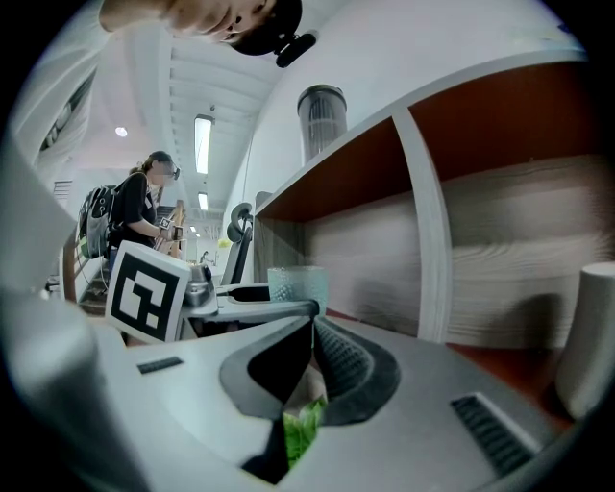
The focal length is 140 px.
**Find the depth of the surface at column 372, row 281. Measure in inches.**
8.6 inches.

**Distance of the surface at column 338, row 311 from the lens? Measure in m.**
0.270 metres.

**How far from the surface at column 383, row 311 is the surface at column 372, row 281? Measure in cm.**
5.1 centimetres.

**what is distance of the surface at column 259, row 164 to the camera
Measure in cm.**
86.8 centimetres.

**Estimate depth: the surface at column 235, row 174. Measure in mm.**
2124 millimetres.

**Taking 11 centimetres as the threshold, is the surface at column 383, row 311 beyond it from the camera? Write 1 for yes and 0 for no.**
1

